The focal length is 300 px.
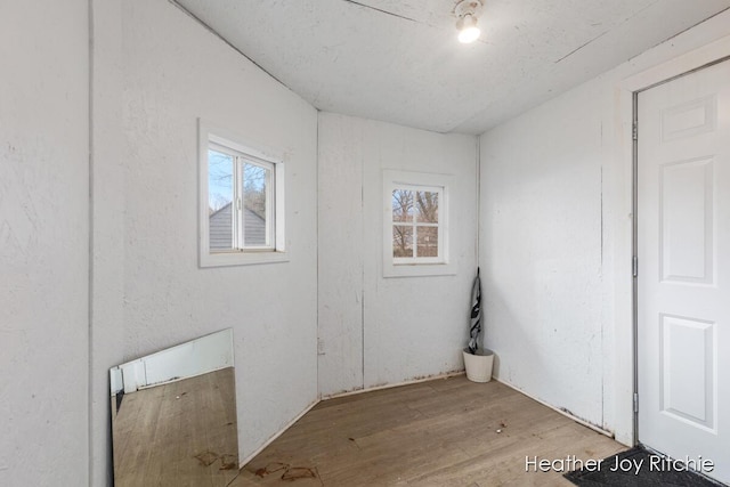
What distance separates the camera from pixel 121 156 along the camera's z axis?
1215 mm

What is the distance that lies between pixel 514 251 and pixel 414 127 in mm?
1486

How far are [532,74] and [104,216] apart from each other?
254 cm

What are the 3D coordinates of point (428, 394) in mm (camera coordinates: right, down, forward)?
(555, 1319, 2664)

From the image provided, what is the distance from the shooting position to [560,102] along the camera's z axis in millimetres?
2359

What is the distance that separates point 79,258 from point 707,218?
289 cm

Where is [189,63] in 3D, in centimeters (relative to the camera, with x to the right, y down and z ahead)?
(-87, -89, 151)

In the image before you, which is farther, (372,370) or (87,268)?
(372,370)

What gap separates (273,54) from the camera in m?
1.81

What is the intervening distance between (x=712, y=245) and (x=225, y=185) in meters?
2.72

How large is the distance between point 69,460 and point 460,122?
3153mm

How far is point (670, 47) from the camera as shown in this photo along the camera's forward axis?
68.0 inches

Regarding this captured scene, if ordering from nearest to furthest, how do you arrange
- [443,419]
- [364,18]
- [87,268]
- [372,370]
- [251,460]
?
[87,268], [364,18], [251,460], [443,419], [372,370]

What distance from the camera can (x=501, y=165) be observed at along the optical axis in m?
2.91

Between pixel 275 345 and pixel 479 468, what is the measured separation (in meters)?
1.44

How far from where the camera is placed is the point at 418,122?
279cm

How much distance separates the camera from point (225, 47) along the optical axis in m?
1.69

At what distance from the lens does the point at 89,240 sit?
111cm

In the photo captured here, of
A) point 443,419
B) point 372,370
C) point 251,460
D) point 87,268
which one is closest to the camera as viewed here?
point 87,268

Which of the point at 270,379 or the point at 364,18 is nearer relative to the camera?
the point at 364,18

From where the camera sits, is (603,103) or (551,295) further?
(551,295)

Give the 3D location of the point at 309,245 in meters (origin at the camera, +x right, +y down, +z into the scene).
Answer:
(-0.45, 0.02, 2.45)

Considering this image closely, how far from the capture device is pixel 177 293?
1444mm
